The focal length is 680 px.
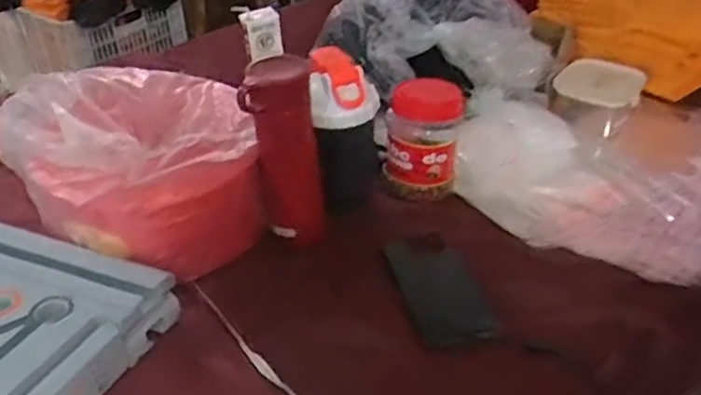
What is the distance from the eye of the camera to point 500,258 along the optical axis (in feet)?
2.71

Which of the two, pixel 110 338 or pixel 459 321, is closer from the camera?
pixel 110 338

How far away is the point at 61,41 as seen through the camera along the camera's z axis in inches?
103.64

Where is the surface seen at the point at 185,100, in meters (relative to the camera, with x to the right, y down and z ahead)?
(-0.219, -0.130, 0.910)

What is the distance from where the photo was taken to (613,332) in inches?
29.93

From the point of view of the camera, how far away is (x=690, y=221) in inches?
33.69

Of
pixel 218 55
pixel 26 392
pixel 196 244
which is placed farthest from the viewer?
pixel 218 55

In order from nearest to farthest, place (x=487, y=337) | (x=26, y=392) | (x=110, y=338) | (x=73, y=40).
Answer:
(x=26, y=392)
(x=110, y=338)
(x=487, y=337)
(x=73, y=40)

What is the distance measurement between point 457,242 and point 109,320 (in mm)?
424

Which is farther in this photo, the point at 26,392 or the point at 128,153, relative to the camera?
the point at 128,153

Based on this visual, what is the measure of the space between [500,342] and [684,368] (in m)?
0.34

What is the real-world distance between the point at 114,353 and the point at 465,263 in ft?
1.37

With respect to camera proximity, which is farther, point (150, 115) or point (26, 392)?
point (150, 115)

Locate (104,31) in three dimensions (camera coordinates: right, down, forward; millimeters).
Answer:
(-982, -665, 2734)

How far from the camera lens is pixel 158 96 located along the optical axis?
84.7 cm

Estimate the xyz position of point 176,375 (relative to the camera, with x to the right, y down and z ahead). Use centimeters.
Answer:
(-17.5, 18.0, 68.8)

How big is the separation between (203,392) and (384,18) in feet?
2.60

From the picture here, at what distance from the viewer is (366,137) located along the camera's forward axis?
2.873ft

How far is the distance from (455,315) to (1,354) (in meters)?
0.49

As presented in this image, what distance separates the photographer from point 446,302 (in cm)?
84.0

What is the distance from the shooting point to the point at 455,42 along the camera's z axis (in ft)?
3.70

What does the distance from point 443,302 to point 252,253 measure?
0.795 ft

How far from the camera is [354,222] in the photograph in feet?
2.90
